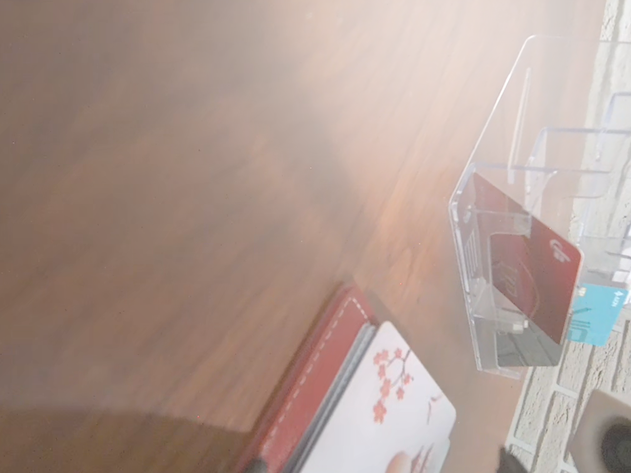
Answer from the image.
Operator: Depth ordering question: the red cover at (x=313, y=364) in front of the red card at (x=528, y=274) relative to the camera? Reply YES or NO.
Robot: YES
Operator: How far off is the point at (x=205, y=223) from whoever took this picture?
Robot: 2.9 in
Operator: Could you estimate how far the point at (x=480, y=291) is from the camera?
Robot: 8.5 in
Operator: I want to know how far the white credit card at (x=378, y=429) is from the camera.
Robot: 4.8 in
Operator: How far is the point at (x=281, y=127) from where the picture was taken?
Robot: 3.2 in
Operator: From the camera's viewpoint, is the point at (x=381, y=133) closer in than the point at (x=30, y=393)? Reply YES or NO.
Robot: NO
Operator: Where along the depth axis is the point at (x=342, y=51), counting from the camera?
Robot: 3.5 in
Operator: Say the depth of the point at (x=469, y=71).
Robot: 5.7 in
